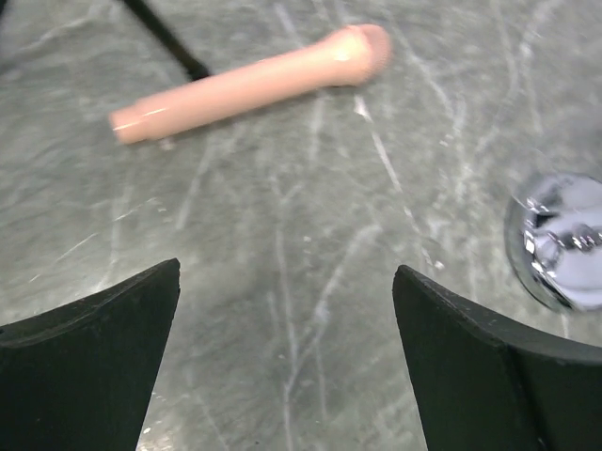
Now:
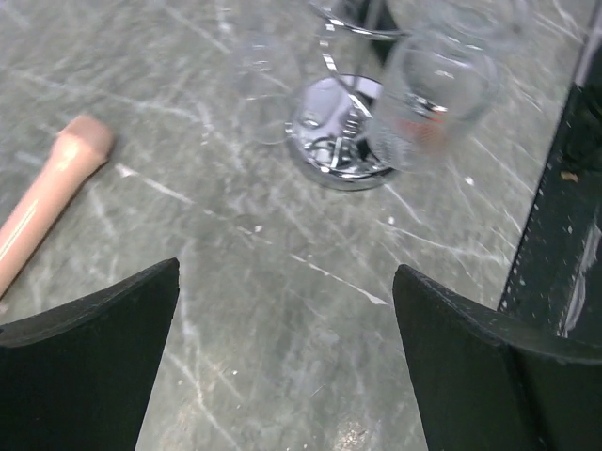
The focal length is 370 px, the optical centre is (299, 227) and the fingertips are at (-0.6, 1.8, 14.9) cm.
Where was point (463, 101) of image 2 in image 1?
out of view
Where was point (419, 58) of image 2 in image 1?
out of view
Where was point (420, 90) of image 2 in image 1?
out of view
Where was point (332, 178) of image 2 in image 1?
[530, 271]
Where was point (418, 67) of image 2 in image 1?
out of view
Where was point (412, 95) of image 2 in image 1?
out of view
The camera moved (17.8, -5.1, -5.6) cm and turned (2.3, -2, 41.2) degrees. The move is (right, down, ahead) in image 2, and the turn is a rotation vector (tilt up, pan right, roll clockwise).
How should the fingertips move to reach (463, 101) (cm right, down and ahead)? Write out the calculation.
Same point in image 1: out of view, so can't triangulate
Depth by eye ≈ 21.4 cm
Right of the camera ≈ 9.6 cm
Down from the camera ≈ -7.4 cm
Offset = (right, down, depth) - fingertips = (9.6, -7.4, 21.4) - (-0.6, 1.8, 14.9) = (10.2, -9.2, 6.5) cm
Between the fingers? no
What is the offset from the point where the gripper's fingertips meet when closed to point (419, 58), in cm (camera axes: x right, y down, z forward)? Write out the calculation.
Same point in image 1: out of view, so can't triangulate
Depth by eye ≈ 21.3 cm
Right of the camera ≈ 7.0 cm
Down from the camera ≈ -9.9 cm
Offset = (right, down, depth) - fingertips = (7.0, -9.9, 21.3) - (-0.6, 1.8, 14.9) = (7.6, -11.7, 6.4) cm
Between the fingers? no
